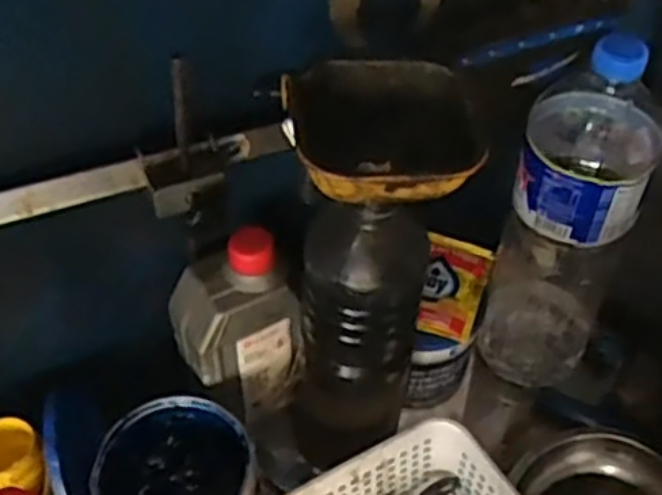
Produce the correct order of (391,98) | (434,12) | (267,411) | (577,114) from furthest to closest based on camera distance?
(267,411)
(577,114)
(434,12)
(391,98)

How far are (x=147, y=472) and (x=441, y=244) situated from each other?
0.281 metres

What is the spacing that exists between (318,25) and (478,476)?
0.312 meters

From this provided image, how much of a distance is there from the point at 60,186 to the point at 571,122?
1.126 ft

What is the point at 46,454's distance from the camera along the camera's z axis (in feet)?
1.753

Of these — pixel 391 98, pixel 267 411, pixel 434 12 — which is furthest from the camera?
pixel 267 411

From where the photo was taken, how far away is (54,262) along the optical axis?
517 millimetres

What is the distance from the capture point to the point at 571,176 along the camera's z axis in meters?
0.508

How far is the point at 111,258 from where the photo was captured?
52.9 centimetres

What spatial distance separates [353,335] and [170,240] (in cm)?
13.2

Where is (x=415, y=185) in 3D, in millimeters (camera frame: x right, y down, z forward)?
(41, -30, 394)

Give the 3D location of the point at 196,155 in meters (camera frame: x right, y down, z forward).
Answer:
(-0.079, -0.054, 0.492)

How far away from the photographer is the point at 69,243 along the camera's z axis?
0.507 metres

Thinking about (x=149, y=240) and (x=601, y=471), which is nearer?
(x=149, y=240)

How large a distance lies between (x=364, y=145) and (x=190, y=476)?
0.288 metres

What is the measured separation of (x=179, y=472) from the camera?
0.592 meters

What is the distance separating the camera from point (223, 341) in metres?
0.552

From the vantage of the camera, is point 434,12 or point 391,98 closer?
point 391,98

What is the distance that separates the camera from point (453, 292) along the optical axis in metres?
0.624

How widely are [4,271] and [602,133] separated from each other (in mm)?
405

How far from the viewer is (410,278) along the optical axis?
474mm

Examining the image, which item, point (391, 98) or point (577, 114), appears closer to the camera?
point (391, 98)

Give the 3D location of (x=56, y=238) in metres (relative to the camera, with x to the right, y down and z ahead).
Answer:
(-0.163, -0.005, 0.498)
